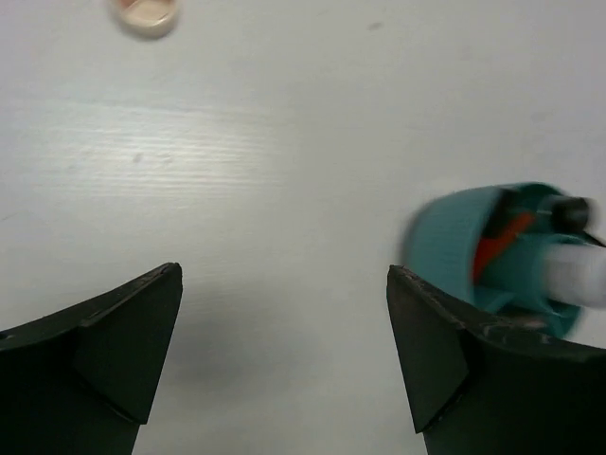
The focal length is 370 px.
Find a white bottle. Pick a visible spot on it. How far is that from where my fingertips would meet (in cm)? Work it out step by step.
Where the fingertips would meet: pixel (282, 272), depth: about 14.9 cm
White bottle: pixel (575, 267), depth: about 25.8 cm
Forward = object depth - fingertip depth = 25.8 - 14.9 = 10.9 cm
Right of the fingertips: about 20.1 cm
Down from the fingertips: about 0.9 cm
Distance = sqrt(forward^2 + right^2 + down^2) = sqrt(10.9^2 + 20.1^2 + 0.9^2) = 22.9 cm
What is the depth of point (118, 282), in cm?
27.9
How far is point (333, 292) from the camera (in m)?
0.343
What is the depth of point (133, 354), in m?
0.106
